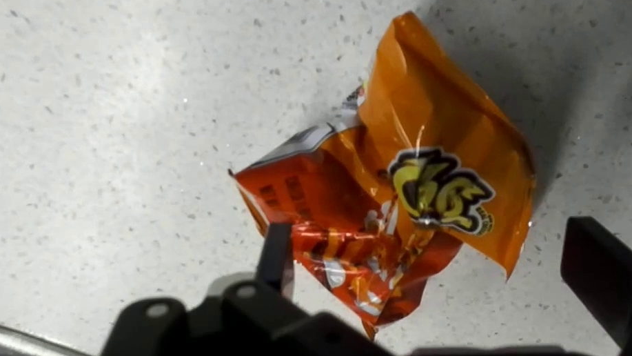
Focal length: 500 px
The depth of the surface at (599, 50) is 8in.
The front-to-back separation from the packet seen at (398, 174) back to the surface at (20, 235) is 3in.
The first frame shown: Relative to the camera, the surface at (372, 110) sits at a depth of 7in.
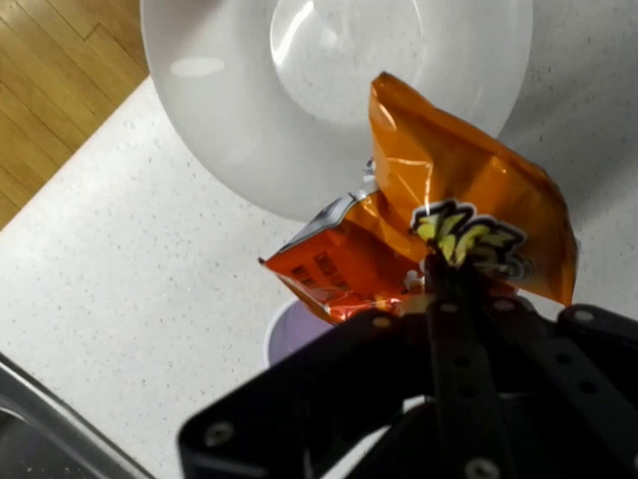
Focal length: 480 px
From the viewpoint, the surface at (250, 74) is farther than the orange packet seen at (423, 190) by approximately 7in.
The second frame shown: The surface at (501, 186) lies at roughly 5in from the camera.
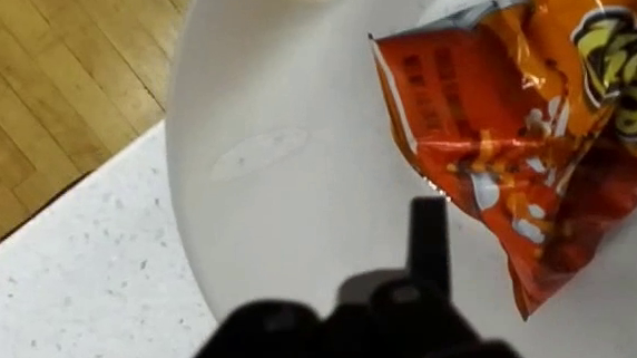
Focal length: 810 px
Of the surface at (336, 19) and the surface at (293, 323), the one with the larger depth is the surface at (336, 19).
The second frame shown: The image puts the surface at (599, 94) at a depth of 13in.
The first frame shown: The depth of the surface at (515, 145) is 7in.
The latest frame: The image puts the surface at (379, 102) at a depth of 11in.
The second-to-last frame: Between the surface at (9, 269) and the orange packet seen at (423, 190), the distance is 16in.
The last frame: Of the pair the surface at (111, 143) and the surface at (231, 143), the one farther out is the surface at (111, 143).
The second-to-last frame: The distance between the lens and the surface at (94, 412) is 18in.
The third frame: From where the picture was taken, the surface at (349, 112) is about 11in away.
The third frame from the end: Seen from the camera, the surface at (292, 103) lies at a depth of 8in.
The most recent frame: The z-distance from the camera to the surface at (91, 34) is 50in.
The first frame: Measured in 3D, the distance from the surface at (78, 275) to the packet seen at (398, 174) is 7in.
